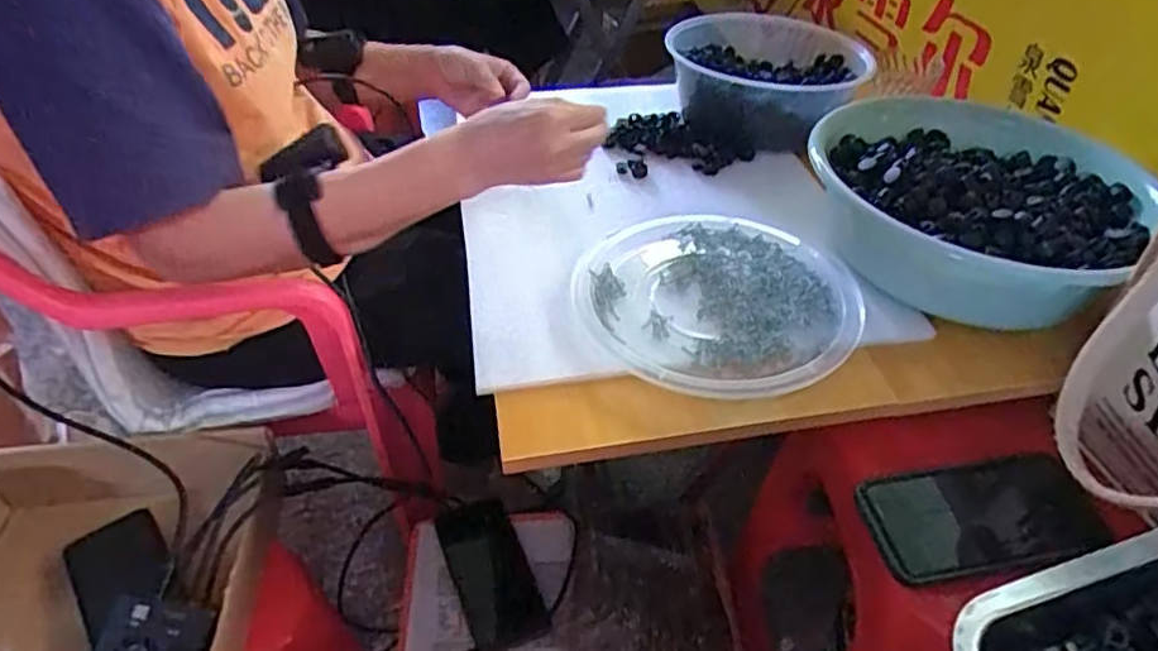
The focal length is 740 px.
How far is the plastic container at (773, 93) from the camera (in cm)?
87.1
